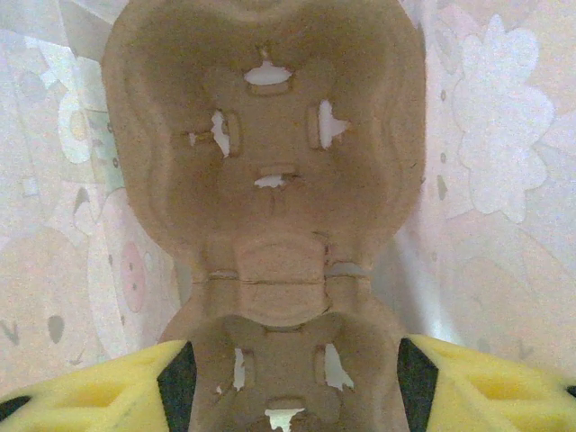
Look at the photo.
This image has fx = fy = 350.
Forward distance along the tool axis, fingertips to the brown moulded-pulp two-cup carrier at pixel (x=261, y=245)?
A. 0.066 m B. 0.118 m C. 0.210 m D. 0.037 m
D. 0.037 m
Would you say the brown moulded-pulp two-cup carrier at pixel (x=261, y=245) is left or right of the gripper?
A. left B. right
A. left
